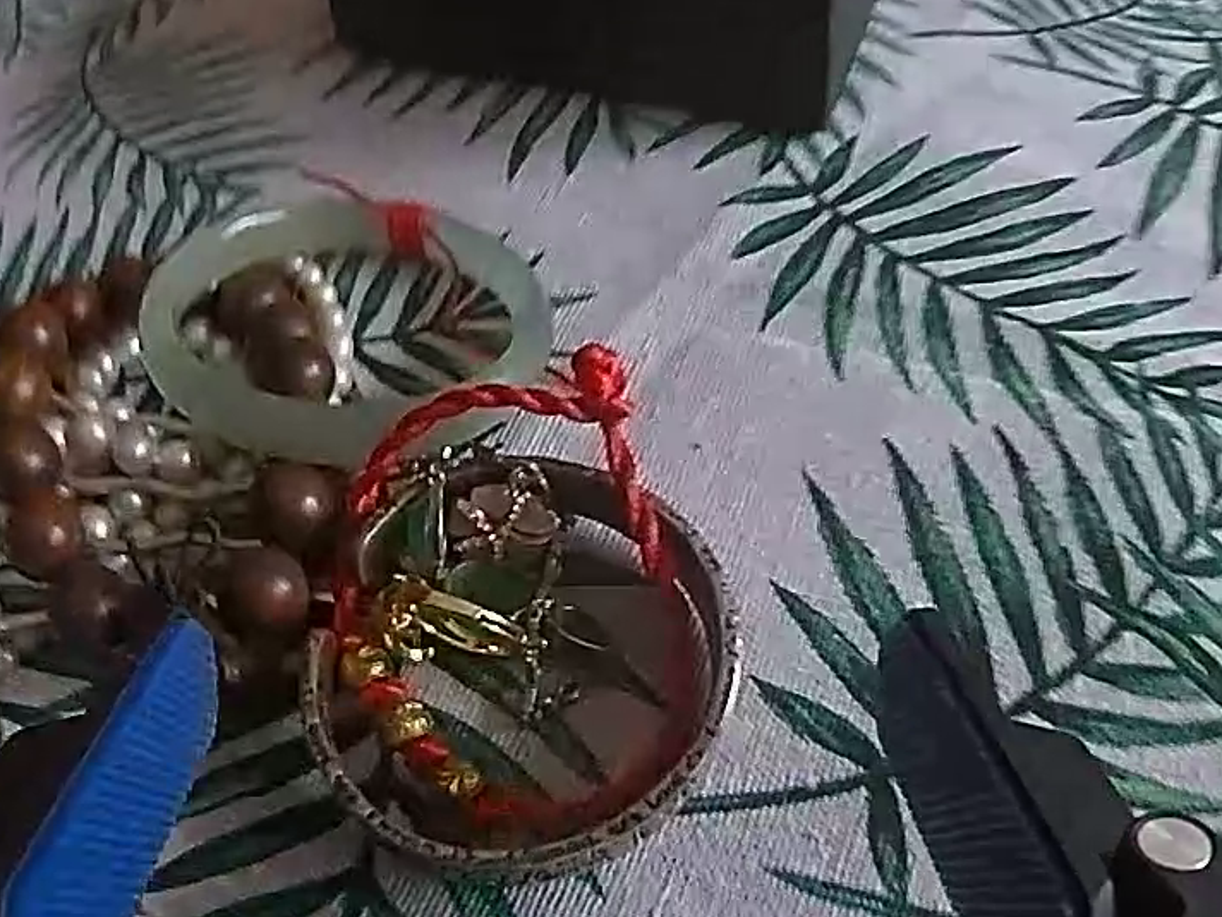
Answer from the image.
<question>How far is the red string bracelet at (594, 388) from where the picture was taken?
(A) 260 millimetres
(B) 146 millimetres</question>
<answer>B</answer>
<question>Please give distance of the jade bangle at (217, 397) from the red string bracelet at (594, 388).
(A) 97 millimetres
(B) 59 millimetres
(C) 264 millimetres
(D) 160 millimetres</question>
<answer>B</answer>
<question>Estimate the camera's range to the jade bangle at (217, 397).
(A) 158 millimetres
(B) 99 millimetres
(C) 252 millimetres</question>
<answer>A</answer>
